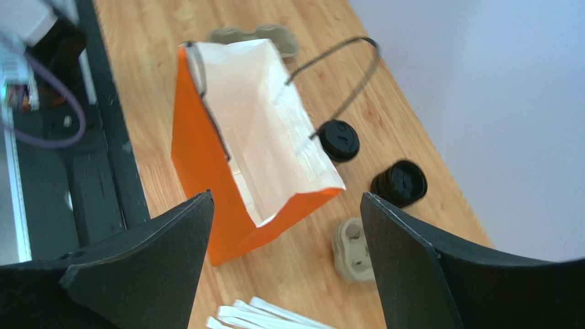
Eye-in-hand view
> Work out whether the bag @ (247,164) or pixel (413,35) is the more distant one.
pixel (413,35)
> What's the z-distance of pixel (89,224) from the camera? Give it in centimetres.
approx. 43.9 cm
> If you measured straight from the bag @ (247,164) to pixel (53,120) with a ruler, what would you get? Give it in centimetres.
approx. 32.4 cm
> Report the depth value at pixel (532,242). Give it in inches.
approx. 24.9 in
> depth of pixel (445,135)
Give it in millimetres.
approx. 759 mm
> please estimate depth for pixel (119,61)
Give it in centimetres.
approx. 56.7 cm
